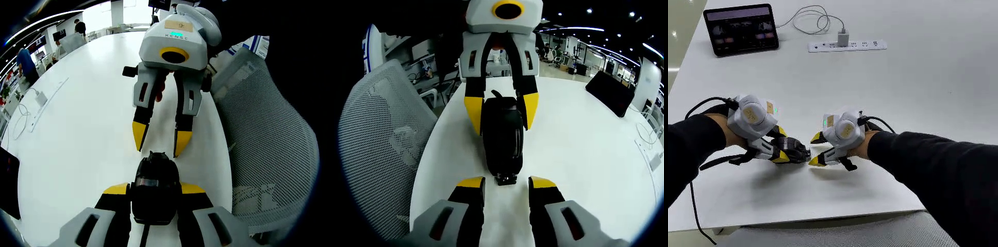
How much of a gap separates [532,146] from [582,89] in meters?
0.43

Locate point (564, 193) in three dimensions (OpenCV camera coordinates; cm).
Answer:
(8.3, 9.1, 11.1)

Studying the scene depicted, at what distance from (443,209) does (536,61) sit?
16.8 centimetres

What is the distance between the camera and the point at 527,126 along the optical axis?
13.6cm

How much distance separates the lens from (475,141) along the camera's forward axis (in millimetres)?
188

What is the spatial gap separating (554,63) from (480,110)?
5.08m

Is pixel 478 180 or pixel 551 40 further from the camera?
pixel 551 40

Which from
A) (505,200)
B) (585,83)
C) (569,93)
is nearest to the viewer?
(505,200)

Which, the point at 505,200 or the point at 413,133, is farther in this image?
the point at 413,133

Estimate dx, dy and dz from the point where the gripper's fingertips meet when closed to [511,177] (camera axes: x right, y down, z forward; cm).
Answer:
(0.6, 0.1, -0.2)

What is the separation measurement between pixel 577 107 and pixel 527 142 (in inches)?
8.45

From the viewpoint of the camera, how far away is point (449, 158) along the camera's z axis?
0.16m

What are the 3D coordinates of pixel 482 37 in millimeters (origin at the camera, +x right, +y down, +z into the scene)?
(-24, -100, 91)

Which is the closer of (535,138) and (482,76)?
(482,76)

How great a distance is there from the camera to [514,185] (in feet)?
0.42

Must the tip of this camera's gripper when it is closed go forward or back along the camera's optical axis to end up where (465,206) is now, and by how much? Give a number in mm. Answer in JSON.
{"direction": "back", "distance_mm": 71}

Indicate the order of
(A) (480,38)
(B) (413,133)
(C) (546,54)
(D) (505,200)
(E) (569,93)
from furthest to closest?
(C) (546,54) → (E) (569,93) → (B) (413,133) → (D) (505,200) → (A) (480,38)

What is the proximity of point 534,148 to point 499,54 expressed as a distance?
1.12 meters

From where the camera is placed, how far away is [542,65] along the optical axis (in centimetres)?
379.4

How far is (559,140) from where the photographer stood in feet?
0.59

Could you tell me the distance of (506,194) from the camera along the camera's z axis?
0.392 feet

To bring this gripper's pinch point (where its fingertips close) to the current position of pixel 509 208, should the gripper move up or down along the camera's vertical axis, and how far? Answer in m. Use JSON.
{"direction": "down", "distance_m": 0.038}

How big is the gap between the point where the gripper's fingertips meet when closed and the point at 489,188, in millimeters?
30

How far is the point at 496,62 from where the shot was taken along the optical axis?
95.9cm

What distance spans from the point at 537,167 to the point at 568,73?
15.027 feet

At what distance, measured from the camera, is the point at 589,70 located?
332.3cm

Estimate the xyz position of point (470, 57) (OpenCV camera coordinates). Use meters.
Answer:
(-0.037, -0.076, 0.098)
